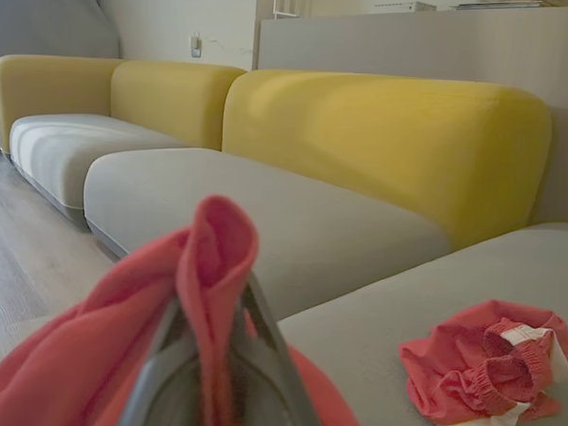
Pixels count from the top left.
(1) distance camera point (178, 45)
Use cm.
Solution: Roughly 276.1 centimeters.
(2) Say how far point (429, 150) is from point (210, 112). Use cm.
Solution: ~106.2 centimeters
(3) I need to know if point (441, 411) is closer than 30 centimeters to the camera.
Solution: no
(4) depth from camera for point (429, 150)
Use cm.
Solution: Somewhere near 126.3 centimeters.
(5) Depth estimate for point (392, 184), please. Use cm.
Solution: I'd say 135.1 centimeters.
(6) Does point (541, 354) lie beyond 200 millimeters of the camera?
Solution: yes
